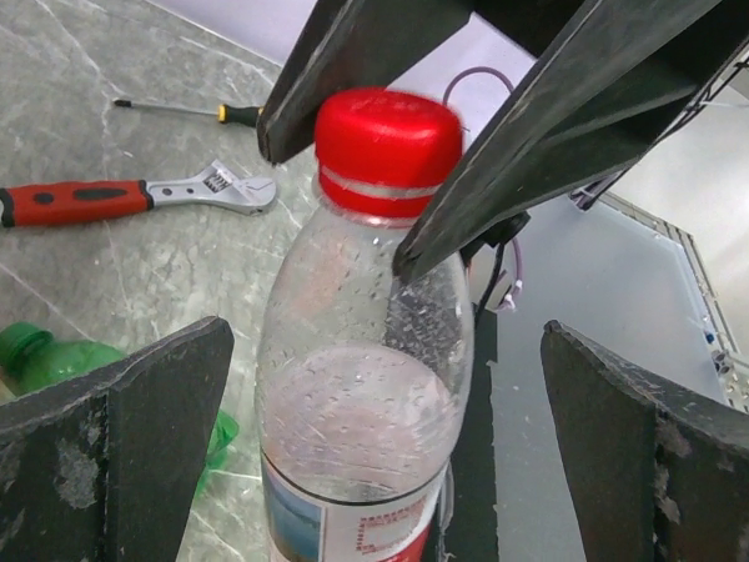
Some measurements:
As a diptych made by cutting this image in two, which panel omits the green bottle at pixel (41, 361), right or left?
Right.

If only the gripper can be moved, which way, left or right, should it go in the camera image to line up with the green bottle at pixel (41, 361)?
Left.

